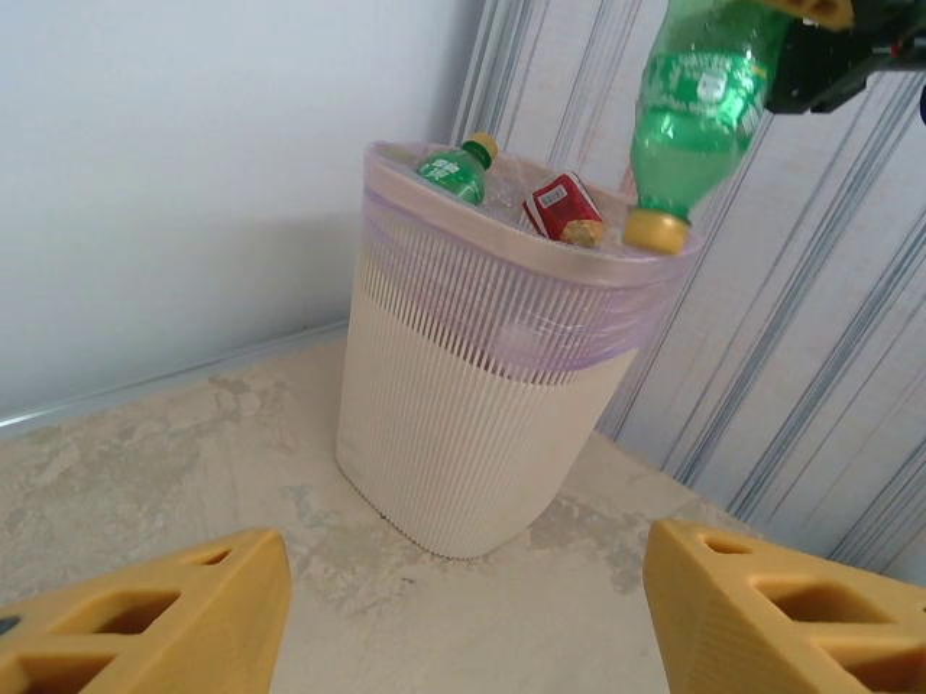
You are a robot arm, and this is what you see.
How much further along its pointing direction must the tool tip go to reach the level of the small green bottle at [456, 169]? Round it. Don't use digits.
forty-two centimetres

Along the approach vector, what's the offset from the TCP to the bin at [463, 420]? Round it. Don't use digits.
twenty-eight centimetres

